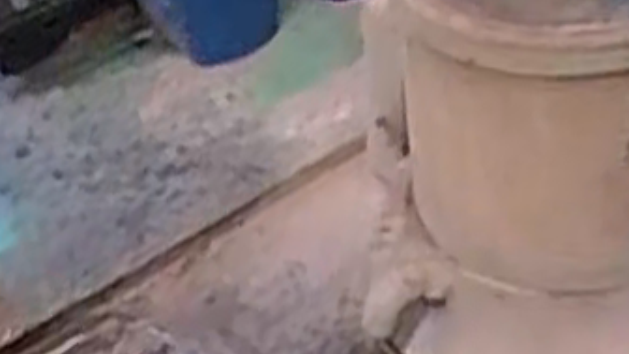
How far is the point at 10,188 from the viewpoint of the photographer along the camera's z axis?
8.533ft

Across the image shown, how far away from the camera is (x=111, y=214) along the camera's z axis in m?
2.17

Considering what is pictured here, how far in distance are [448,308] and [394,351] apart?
121 millimetres

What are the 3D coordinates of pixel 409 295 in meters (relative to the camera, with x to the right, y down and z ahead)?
(0.135, 0.168, 1.857)

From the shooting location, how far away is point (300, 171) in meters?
2.33

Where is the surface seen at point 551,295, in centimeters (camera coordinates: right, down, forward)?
(31.4, 15.6, 172.0)

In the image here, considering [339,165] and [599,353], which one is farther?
[339,165]

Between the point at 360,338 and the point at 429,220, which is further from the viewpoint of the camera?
the point at 360,338

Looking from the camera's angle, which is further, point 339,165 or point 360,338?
point 339,165

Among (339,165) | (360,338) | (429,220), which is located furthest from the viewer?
(339,165)

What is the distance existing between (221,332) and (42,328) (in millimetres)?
279

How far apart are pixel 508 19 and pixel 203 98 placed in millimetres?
1276

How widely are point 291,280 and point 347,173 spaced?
0.846 feet

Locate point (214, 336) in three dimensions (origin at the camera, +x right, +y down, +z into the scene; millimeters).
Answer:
(-156, 248, 2041)

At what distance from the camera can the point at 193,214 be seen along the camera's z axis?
2228 millimetres

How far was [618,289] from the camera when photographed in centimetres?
174.2

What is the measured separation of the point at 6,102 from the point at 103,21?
0.28 metres

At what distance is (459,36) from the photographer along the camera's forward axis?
4.922ft

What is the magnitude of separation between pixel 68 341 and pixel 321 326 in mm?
393

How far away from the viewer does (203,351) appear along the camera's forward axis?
201.2cm

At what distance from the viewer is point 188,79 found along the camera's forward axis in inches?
107.01

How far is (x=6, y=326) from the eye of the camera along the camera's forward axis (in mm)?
2017

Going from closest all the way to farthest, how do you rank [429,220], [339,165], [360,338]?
[429,220], [360,338], [339,165]
